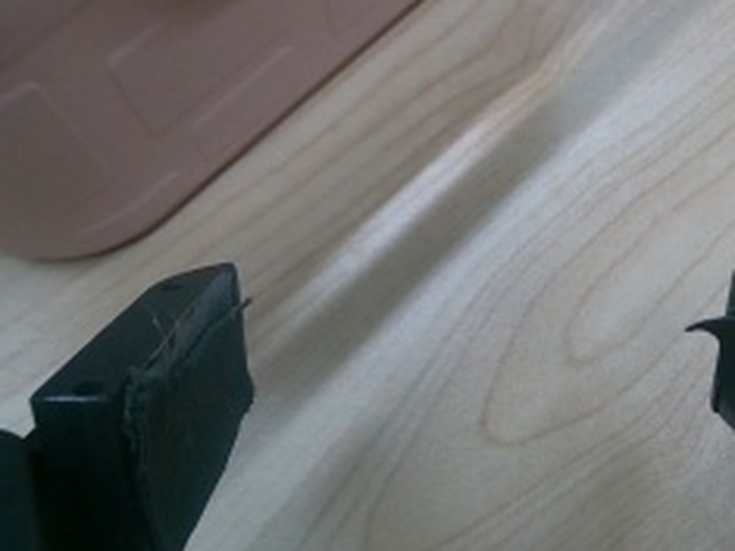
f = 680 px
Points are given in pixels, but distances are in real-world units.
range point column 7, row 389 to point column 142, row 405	8 cm
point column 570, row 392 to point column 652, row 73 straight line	8 cm
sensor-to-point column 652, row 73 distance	15 cm
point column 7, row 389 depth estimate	14 cm
